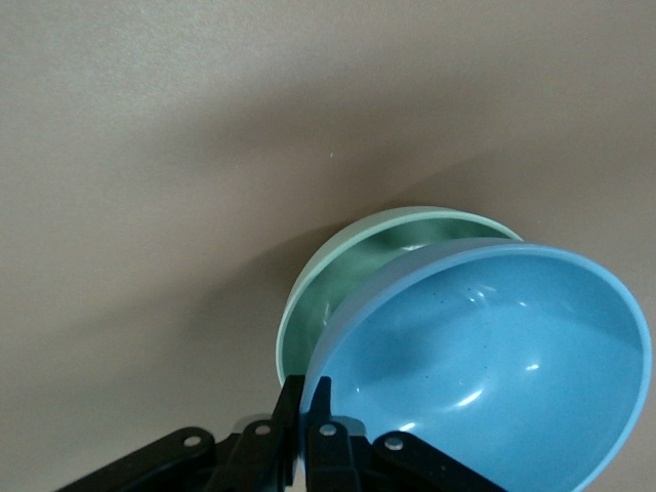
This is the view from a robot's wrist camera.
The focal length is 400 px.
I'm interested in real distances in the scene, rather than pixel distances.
[request] distance the spot at pixel (x=113, y=312) and the spot at pixel (x=130, y=397)
A rough figure will do.
[reply] My estimate is 6 centimetres.
[request] What's the depth of the spot at pixel (x=352, y=446) in this frame? A rough figure will do.
[reply] The depth is 11 centimetres.
[request] Between the spot at pixel (x=508, y=259) and the spot at pixel (x=375, y=435), which is further from where the shot was taken?
[reply] It's the spot at pixel (x=375, y=435).
